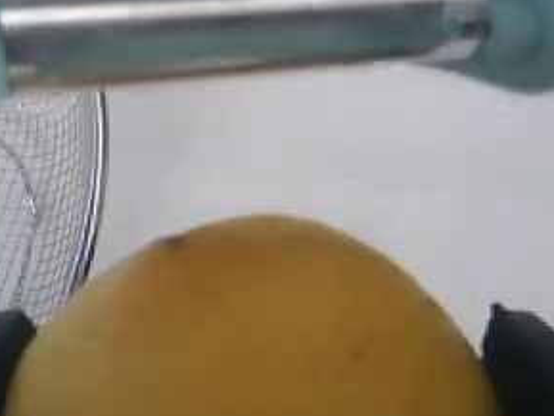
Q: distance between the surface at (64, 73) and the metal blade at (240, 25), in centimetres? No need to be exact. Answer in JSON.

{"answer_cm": 2}

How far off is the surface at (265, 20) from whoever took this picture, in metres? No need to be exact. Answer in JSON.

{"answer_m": 0.12}

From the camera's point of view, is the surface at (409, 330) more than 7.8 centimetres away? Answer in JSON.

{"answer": true}

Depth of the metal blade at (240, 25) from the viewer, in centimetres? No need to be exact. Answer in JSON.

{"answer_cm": 12}

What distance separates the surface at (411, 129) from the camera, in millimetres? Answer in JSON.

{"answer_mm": 425}

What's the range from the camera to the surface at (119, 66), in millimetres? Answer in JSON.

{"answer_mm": 120}

